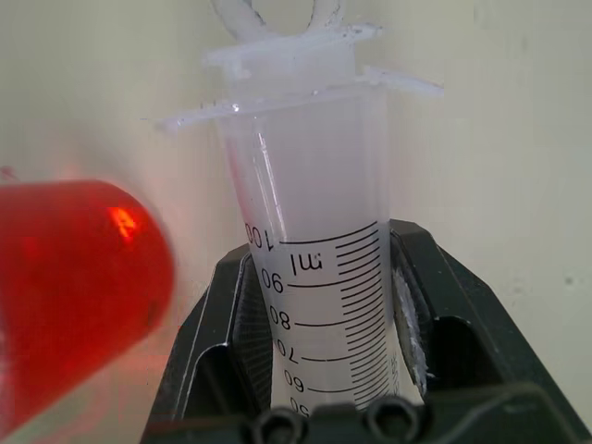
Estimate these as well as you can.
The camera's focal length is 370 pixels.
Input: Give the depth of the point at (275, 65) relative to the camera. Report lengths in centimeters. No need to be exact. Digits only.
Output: 7
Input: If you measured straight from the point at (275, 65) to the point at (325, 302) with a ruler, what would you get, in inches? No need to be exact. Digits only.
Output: 2
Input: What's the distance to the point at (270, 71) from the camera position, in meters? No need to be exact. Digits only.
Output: 0.07
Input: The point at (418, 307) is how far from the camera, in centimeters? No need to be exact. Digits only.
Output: 6
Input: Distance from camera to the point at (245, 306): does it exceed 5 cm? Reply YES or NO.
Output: YES
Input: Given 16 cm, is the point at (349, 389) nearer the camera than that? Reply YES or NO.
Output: YES
